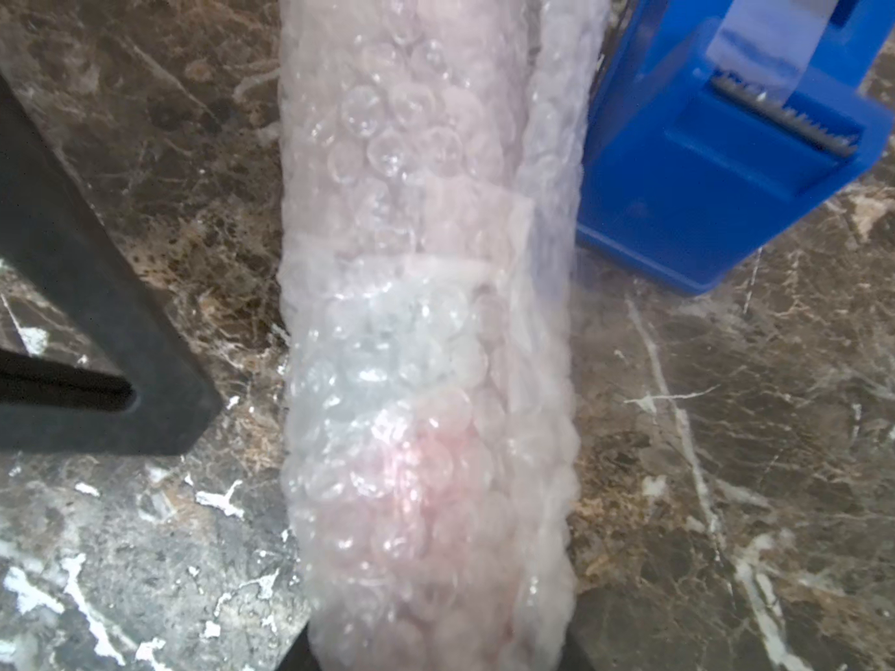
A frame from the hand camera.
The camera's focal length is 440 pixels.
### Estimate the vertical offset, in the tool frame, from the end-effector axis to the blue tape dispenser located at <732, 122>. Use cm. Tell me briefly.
It's 9.3 centimeters up.

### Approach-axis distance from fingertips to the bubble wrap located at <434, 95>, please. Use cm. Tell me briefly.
4.2 centimeters or so.

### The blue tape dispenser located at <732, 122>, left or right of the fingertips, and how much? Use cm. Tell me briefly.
Best guess: 6.2 centimeters to the right.

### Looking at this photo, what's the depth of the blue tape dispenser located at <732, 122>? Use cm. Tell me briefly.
About 9.2 centimeters.

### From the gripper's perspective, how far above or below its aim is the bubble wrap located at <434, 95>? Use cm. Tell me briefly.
Estimate: 9.8 centimeters up.

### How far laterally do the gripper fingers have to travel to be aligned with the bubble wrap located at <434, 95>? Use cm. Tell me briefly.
About 0.1 centimeters to the left, I think.

